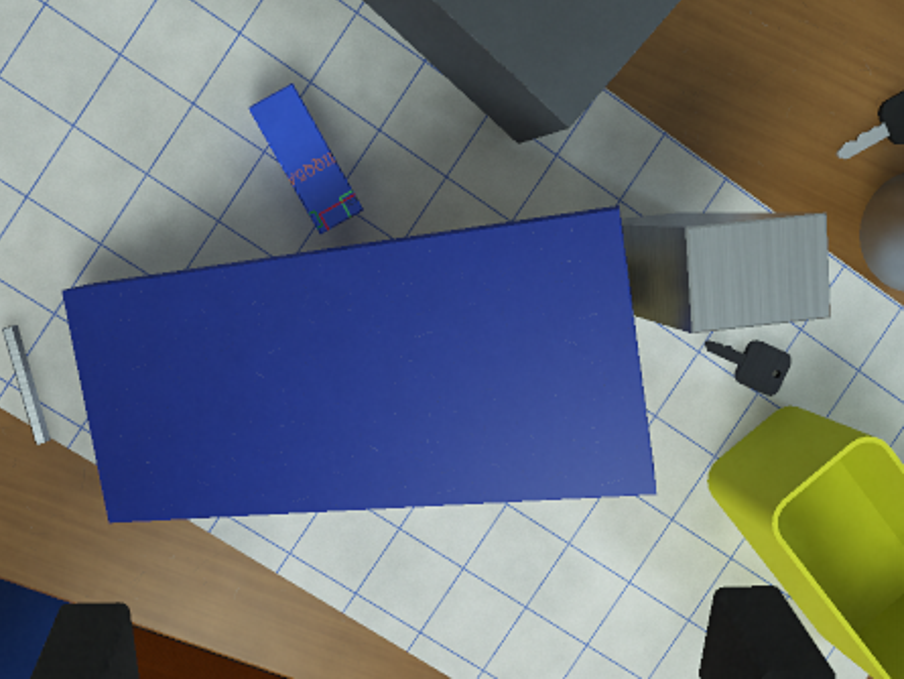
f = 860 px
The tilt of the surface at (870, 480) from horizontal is 90°.
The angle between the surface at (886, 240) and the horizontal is 86°.
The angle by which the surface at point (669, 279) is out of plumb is 0°.
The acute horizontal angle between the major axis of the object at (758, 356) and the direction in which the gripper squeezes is 24°.
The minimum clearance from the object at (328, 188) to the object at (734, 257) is 10.1 cm.
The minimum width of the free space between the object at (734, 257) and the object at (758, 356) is 2.7 cm.
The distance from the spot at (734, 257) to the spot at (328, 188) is 16.5 cm.
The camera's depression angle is 77°.
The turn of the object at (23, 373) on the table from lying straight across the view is 77°.
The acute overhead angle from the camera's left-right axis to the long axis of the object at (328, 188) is 61°.
